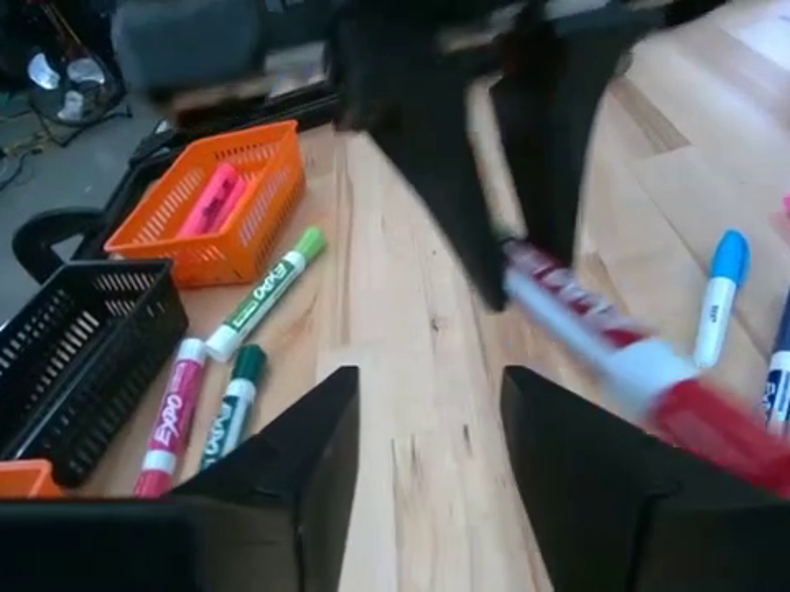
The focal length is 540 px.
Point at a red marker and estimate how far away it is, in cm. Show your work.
Location: (652, 379)
Edges: (626, 406), (670, 349)
Apparent size = √((670 − 626)² + (406 − 349)²) = 72 px
Physical size ≈ 1.5 cm
Distance from the camera = focal length × physical size / apparent size = 540 × 1.5 / 72 = 11.2 cm
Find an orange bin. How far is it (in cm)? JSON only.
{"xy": [224, 257], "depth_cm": 37.8}
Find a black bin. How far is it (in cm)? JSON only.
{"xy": [30, 387], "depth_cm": 36.7}
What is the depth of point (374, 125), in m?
0.162
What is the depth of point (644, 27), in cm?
13.5
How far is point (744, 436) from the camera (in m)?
0.092
